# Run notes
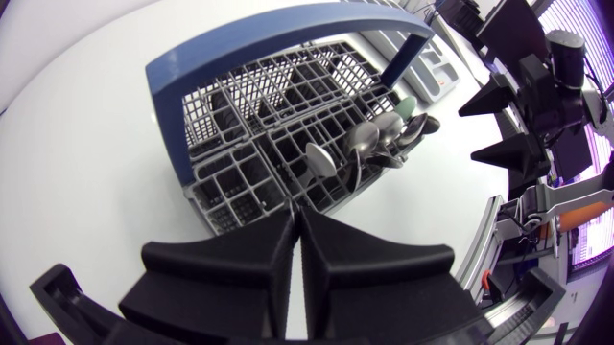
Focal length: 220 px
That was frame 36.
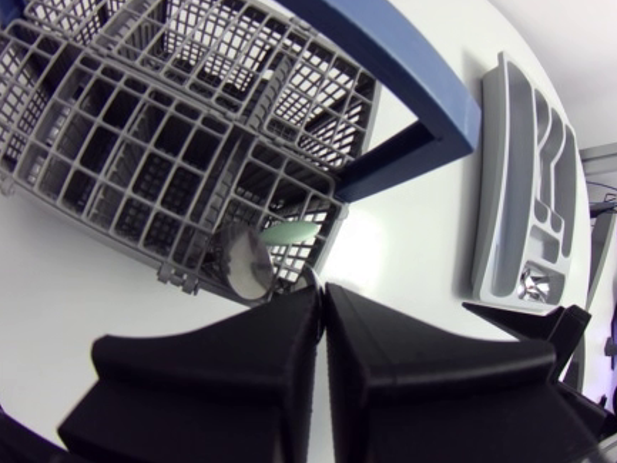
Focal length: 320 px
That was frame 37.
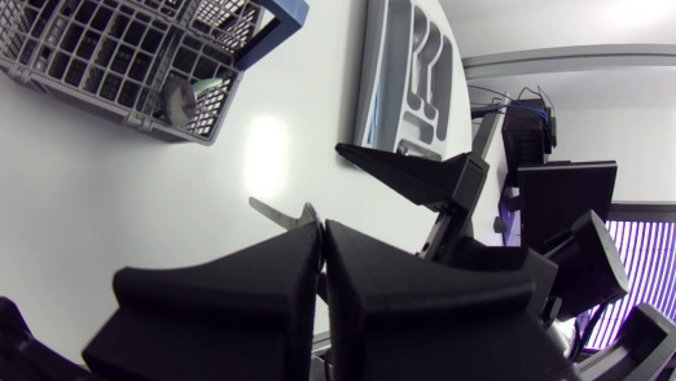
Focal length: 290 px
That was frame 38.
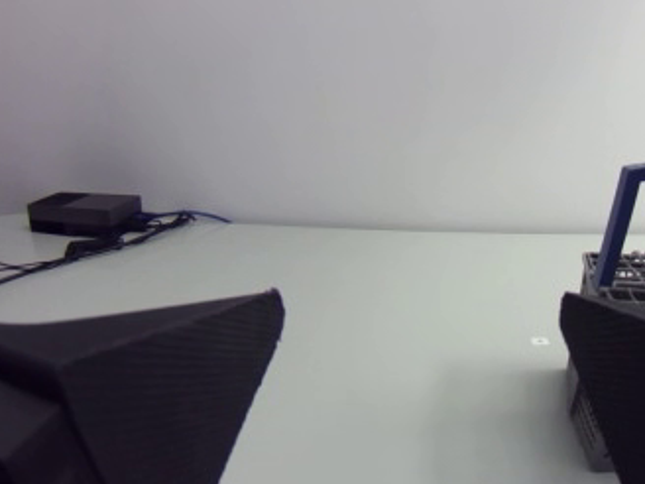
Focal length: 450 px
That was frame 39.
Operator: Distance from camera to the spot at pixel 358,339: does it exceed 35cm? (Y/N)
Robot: Y
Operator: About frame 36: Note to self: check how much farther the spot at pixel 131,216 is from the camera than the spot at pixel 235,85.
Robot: 3.5cm
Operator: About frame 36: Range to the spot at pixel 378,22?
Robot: 8.8cm
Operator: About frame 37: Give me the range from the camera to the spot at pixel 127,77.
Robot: 11.9cm
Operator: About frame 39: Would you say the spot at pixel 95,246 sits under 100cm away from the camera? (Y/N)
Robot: Y
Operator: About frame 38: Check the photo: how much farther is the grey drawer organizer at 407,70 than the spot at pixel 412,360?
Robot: 45.0cm
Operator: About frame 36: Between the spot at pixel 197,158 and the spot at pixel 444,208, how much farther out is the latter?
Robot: 19.6cm
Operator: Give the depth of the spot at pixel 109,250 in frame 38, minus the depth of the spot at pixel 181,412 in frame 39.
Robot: 16.4cm
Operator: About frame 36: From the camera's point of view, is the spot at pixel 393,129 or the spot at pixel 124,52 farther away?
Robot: The spot at pixel 124,52
